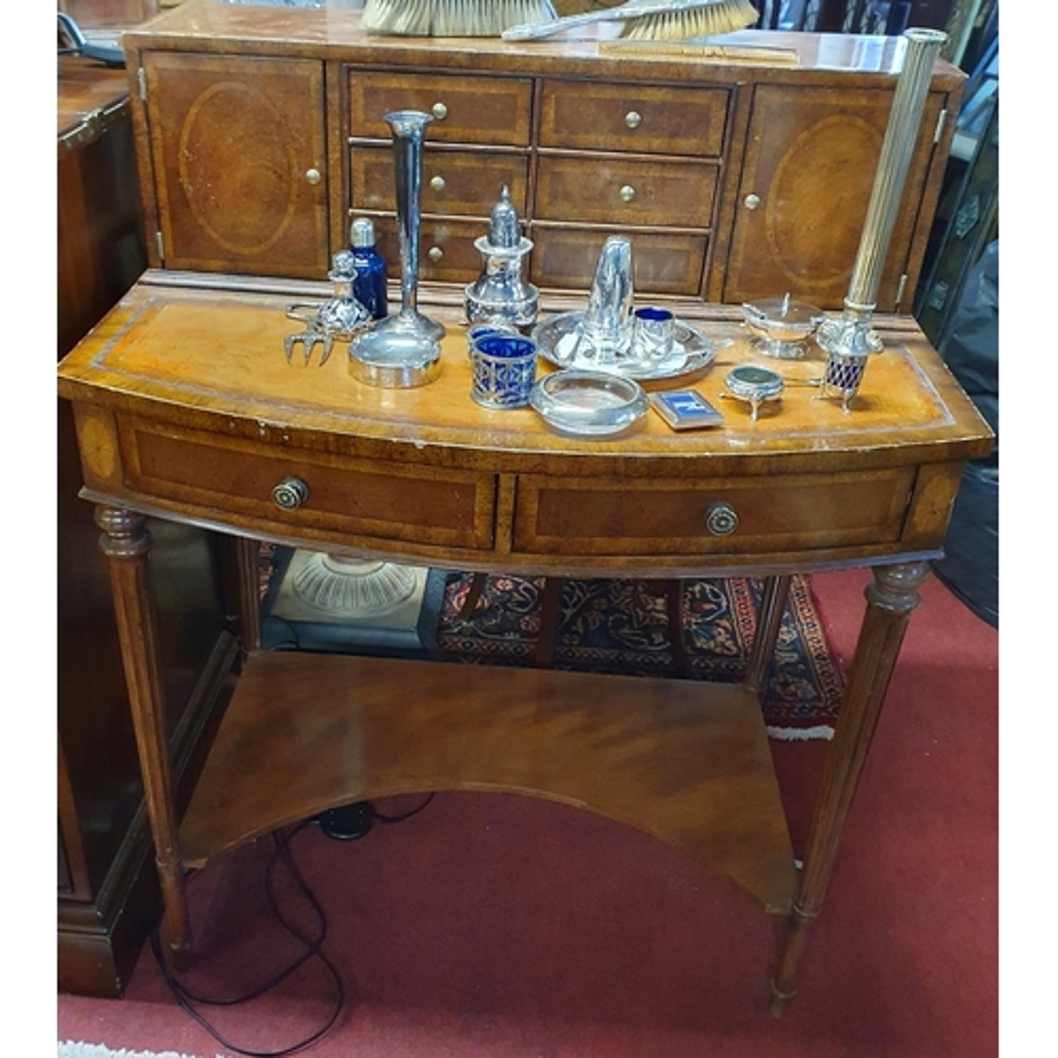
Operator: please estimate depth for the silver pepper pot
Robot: 4.9 ft
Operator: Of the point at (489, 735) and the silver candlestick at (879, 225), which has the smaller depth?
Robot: The silver candlestick at (879, 225)
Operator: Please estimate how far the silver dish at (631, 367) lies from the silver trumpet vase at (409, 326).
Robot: 0.7 ft
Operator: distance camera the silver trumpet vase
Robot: 4.9 ft
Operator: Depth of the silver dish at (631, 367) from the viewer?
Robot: 4.9 ft
